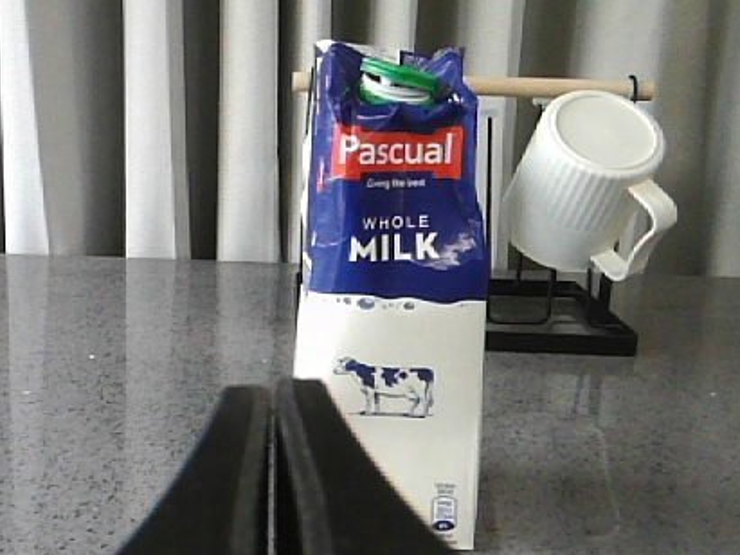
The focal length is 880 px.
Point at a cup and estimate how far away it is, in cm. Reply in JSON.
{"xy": [582, 179], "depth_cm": 53.4}
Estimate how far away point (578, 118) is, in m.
0.554
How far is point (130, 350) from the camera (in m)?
0.569
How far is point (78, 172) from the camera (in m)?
0.790
